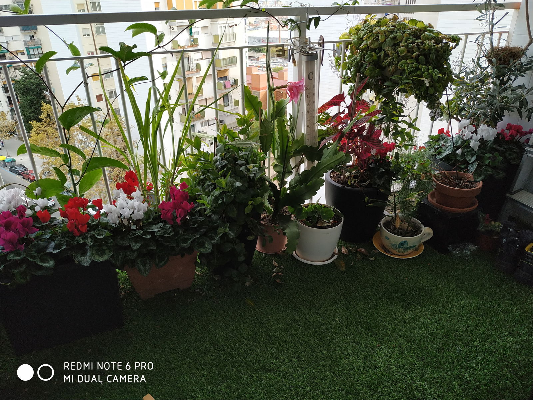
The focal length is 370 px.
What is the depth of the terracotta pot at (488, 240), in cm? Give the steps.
Edges: (475, 241), (498, 241)
Real size ≈ 11.1 cm
Apparent size = 498 − 475 = 23 px
Distance = focal length × real size / apparent size = 370 × 11.1 / 23 = 178.6 cm
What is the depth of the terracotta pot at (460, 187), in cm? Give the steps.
Edges: (434, 189), (481, 189)
Real size ≈ 22.1 cm
Apparent size = 481 − 434 = 47 px
Distance = focal length × real size / apparent size = 370 × 22.1 / 47 = 174.0 cm
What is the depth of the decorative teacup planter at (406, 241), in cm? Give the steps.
Edges: (379, 233), (433, 233)
Real size ≈ 25.2 cm
Apparent size = 433 − 379 = 54 px
Distance = focal length × real size / apparent size = 370 × 25.2 / 54 = 172.7 cm
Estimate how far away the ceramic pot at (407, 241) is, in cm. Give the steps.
Edges: (379, 234), (432, 234)
Real size ≈ 25.1 cm
Apparent size = 432 − 379 = 53 px
Distance = focal length × real size / apparent size = 370 × 25.1 / 53 = 175.2 cm
